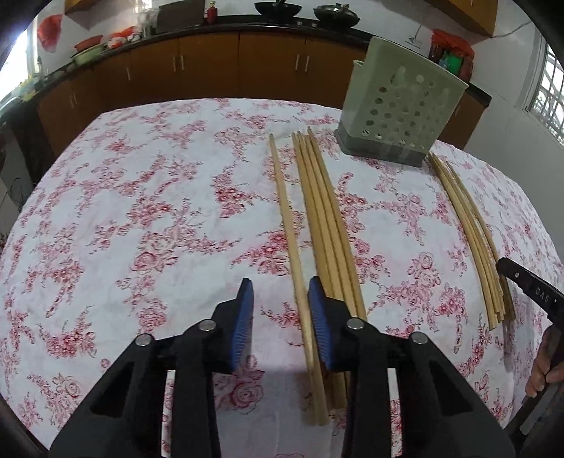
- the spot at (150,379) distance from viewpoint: 1.9in
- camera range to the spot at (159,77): 39.6in
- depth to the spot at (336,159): 9.0in
